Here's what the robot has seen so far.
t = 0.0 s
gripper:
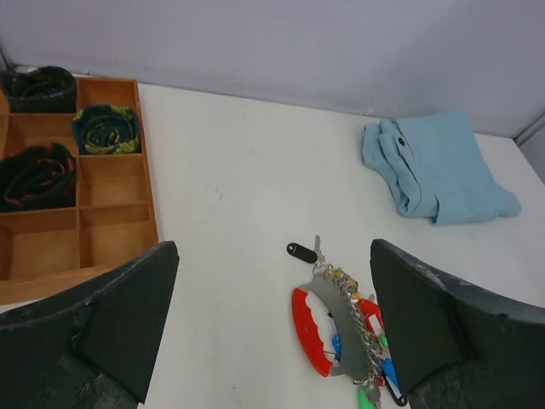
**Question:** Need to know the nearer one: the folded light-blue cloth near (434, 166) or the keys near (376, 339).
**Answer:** The keys.

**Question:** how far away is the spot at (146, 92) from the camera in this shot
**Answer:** Approx. 615 mm.

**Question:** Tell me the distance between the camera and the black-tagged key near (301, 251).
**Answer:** Approx. 497 mm.

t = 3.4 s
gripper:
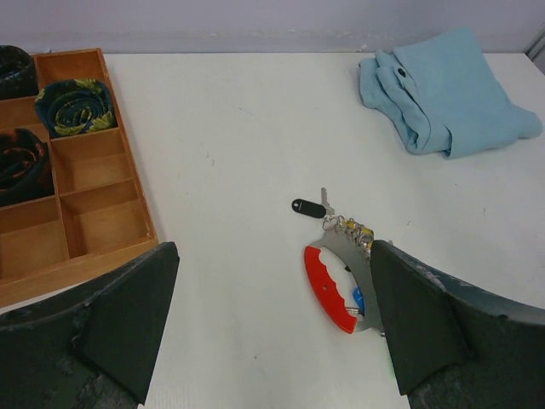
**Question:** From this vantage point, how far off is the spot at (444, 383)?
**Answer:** Approx. 82 mm.

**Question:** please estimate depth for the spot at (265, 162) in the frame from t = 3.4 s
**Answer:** Approx. 494 mm.

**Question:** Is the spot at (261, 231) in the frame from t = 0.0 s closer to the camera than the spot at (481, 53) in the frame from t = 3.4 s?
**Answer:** Yes.

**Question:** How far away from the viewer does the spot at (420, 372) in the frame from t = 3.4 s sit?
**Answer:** Approx. 96 mm.

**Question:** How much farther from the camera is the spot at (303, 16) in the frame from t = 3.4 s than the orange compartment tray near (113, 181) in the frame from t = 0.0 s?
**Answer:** 117 mm.

